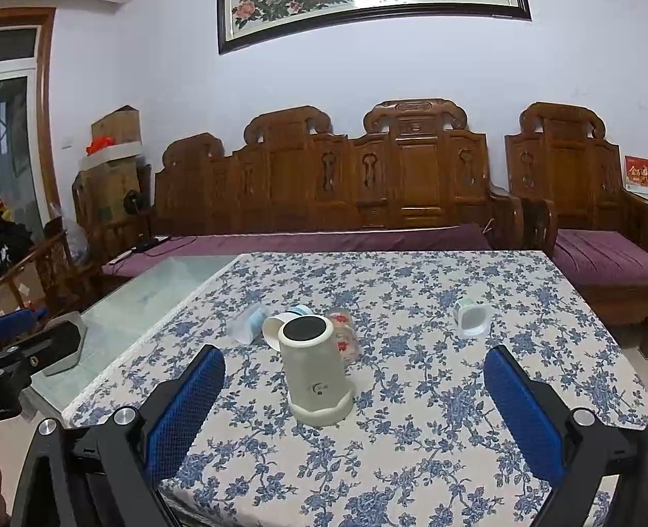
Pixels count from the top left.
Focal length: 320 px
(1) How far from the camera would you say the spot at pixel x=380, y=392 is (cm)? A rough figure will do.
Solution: 43 cm
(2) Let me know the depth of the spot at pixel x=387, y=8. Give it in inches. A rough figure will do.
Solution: 49 in
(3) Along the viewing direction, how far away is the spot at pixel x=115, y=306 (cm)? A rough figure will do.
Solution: 82 cm
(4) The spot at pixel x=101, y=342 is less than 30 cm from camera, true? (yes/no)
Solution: No
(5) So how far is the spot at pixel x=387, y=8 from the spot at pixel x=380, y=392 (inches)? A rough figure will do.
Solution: 69 in
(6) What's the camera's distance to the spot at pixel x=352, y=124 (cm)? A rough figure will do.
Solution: 156 cm
